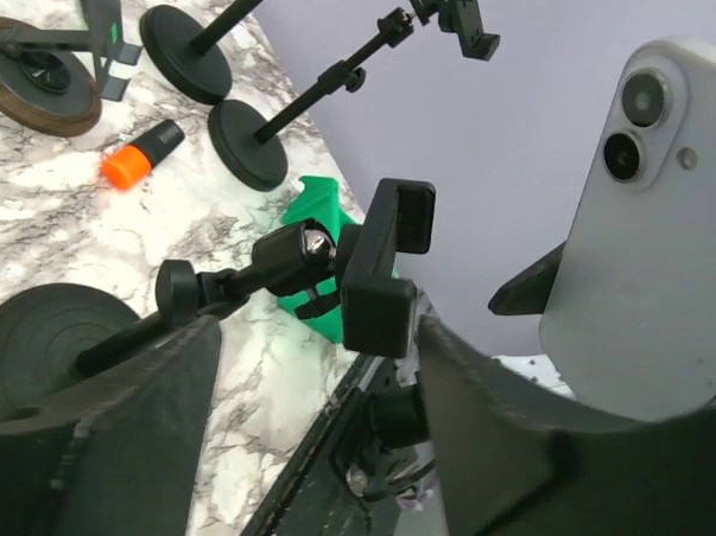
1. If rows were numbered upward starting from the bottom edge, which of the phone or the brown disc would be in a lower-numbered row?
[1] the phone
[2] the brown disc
[1]
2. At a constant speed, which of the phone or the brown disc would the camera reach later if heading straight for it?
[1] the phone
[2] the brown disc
[2]
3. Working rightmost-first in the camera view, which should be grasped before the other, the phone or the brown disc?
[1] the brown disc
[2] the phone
[2]
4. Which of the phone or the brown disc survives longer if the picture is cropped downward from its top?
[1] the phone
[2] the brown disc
[1]
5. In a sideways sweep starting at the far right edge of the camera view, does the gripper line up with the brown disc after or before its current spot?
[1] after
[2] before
[1]
